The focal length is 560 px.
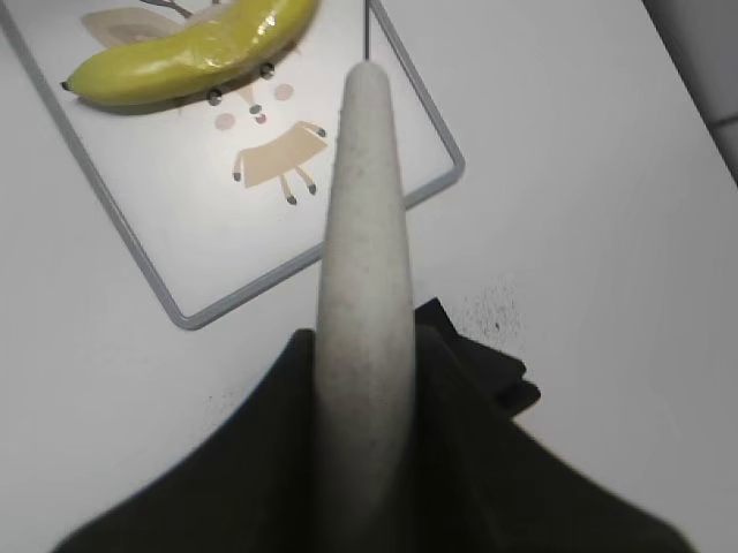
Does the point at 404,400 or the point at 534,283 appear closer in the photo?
the point at 404,400

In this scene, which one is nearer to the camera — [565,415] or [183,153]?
[183,153]

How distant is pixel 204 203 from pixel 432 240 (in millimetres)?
156

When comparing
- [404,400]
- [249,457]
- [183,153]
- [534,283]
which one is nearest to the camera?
[249,457]

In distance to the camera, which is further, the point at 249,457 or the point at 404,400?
the point at 404,400

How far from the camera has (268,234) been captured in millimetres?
376

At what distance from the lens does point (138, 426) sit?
373 millimetres

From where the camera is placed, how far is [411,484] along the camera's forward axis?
0.306 feet

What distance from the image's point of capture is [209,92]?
14.63 inches

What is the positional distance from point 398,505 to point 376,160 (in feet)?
0.230

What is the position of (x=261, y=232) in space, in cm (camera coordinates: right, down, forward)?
(-7.3, -1.5, 37.5)

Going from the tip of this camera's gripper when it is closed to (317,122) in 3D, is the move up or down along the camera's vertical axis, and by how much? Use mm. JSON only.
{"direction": "up", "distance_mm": 114}

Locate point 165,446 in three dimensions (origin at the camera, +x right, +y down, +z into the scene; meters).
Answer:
(-0.135, 0.126, 0.375)

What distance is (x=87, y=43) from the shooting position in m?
0.365

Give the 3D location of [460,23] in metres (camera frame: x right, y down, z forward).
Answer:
(0.062, -0.162, 0.397)

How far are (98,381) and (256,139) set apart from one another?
188mm

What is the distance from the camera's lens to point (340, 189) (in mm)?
122

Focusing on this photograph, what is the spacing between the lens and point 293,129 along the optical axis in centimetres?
37.8

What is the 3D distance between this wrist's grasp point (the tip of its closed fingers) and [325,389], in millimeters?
25

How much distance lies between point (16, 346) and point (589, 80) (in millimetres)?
427

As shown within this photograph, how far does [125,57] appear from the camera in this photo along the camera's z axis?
337mm

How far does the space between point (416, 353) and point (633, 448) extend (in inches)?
14.82

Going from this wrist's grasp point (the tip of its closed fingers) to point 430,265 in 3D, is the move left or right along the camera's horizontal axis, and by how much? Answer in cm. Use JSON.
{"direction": "right", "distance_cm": 4.3}

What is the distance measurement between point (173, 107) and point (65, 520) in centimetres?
27.6

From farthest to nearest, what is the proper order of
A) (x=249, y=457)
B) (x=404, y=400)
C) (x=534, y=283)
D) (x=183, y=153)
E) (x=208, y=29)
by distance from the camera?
(x=534, y=283)
(x=183, y=153)
(x=208, y=29)
(x=404, y=400)
(x=249, y=457)

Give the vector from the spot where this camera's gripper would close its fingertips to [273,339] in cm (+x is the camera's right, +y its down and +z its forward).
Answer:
(-6.5, 3.2, 26.2)

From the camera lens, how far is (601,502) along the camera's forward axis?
0.063 m
